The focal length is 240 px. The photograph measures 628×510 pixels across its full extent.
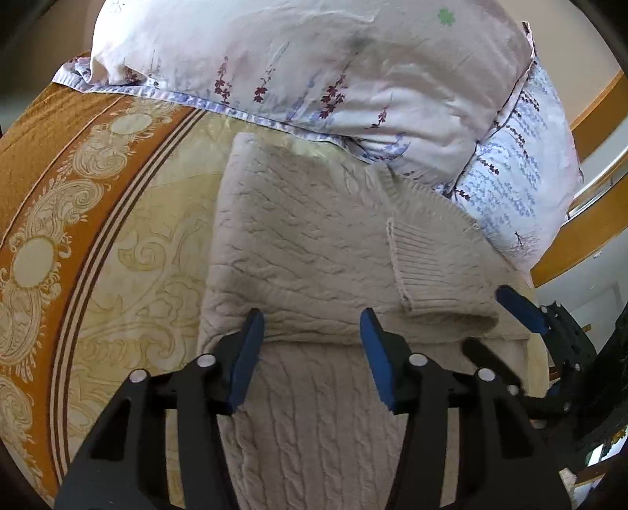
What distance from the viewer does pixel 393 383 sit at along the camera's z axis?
0.070m

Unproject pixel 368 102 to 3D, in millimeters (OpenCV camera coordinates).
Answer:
(55, -152, 198)

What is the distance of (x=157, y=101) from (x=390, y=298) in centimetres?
29.2

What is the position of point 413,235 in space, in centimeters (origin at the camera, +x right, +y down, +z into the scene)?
(9.2, -2.0, 20.8)

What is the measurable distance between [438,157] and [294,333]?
259 millimetres

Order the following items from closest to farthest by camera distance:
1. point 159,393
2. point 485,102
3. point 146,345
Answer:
point 159,393, point 146,345, point 485,102

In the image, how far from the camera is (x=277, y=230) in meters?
0.151

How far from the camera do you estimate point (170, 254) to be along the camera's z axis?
128 millimetres

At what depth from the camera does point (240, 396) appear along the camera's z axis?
70 millimetres

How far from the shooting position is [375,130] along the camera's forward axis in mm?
223

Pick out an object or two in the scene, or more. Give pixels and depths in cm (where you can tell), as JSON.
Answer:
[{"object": "cream cable-knit sweater", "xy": [298, 243]}, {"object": "floral pillow", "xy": [314, 66], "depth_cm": 16.0}]

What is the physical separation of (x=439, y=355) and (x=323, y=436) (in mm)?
128

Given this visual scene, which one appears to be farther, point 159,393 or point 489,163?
point 489,163

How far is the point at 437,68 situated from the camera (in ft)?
0.546

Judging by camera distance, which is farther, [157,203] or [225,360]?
[157,203]

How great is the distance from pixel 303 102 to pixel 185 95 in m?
0.124

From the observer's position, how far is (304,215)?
0.173m

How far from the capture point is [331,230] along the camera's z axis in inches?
7.08
